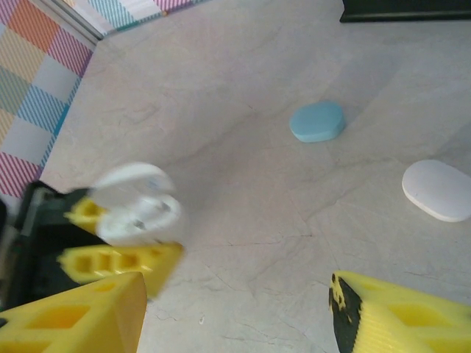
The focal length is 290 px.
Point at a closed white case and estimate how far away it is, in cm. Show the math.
Position in the image: (440, 190)
Opposite edges: (436, 159), (436, 218)
Apparent span = 218 - 159 = 59 px
Actual span: about 5.0 cm
Depth = focal length * actual span / apparent span = 290 * 5.0 / 59 = 24.6 cm
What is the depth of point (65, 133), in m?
0.662
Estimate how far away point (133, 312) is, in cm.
8.3
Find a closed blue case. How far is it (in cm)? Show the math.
Position in the image: (316, 121)
Opposite edges: (291, 129), (343, 116)
Apparent span = sqrt((343 - 291)^2 + (129 - 116)^2) = 54 px
Actual span: about 5.8 cm
Depth = focal length * actual span / apparent span = 290 * 5.8 / 54 = 31.1 cm
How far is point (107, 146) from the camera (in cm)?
55.5
